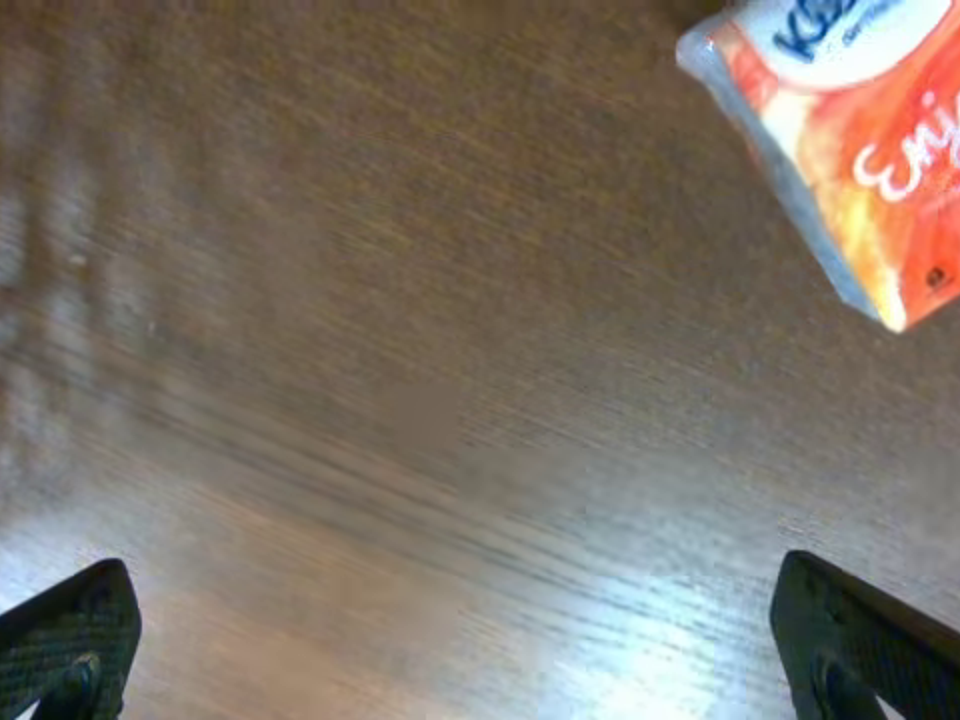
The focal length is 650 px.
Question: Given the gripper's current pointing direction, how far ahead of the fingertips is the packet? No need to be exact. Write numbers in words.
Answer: two inches

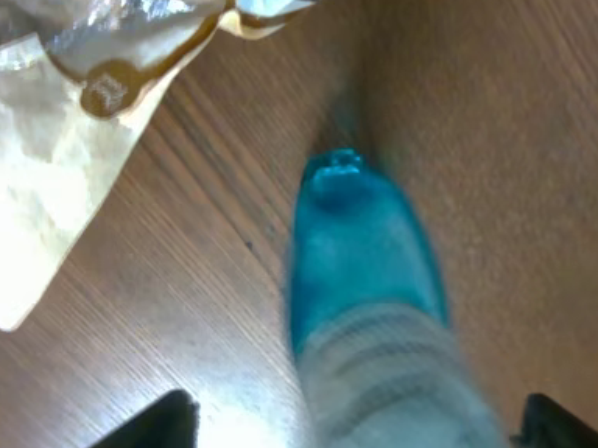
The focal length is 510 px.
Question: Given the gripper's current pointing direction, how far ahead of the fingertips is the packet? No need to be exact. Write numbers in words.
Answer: five inches

